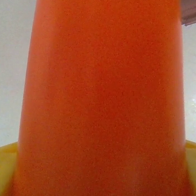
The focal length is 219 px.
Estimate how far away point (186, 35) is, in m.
0.123
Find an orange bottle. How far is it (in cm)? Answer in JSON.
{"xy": [105, 68], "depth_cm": 5.8}
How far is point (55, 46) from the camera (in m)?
0.062
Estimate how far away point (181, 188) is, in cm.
5.9
